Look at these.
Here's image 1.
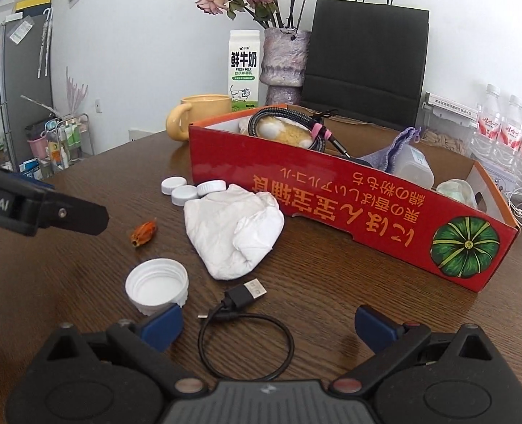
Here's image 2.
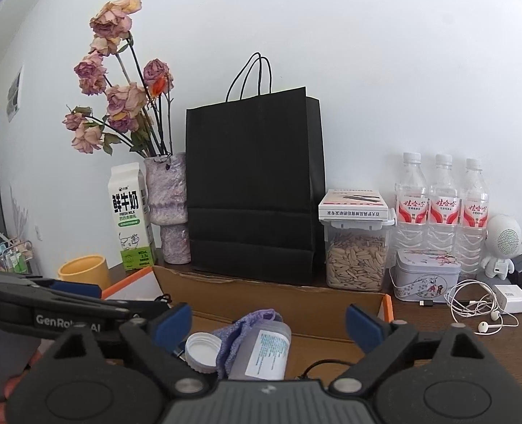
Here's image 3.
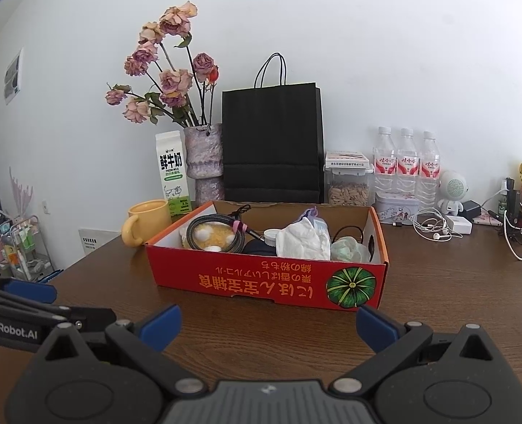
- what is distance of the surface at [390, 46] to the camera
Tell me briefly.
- About 56.6cm.
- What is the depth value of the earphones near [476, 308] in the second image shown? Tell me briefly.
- Roughly 28.7cm from the viewpoint.
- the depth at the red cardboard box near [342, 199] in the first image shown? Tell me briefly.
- Close to 21.3cm.
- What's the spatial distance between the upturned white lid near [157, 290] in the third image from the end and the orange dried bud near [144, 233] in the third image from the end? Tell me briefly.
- It's about 6.6cm.
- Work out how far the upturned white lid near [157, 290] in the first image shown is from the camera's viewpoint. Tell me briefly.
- It's roughly 16.1cm from the lens.
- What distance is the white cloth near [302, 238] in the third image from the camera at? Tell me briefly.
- The camera is 36.1cm from the white cloth near [302, 238] in the third image.
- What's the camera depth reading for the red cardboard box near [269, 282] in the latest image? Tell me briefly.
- About 32.0cm from the camera.
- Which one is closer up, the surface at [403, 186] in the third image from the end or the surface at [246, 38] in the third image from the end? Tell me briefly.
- The surface at [403, 186] in the third image from the end, it seems.
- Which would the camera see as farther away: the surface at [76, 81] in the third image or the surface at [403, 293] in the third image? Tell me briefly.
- The surface at [76, 81] in the third image is the more distant one.
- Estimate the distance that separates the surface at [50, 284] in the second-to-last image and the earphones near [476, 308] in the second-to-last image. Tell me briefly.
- It comes to 52.4cm.
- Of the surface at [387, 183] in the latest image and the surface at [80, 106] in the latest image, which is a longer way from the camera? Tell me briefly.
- The surface at [80, 106] in the latest image is deeper.
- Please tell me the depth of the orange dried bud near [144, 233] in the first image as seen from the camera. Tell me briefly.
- I'd estimate 21.0cm.
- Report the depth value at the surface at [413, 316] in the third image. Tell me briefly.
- Looks like 27.6cm.
